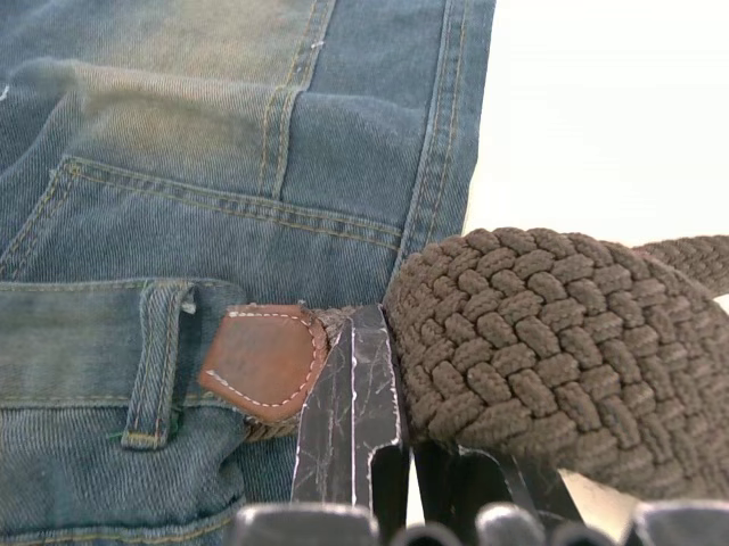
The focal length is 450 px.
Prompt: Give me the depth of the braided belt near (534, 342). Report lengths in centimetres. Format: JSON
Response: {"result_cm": 6.3}

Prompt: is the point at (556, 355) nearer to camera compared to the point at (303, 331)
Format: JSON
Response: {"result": true}

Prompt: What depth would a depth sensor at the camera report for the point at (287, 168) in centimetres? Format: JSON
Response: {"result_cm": 18.1}

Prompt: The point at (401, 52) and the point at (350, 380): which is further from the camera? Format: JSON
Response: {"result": "point at (401, 52)"}

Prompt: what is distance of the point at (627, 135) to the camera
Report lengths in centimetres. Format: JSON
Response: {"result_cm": 17.1}

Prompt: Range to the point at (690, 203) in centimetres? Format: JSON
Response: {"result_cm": 15.8}

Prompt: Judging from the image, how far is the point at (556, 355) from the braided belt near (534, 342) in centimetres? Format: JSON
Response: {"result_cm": 0.3}

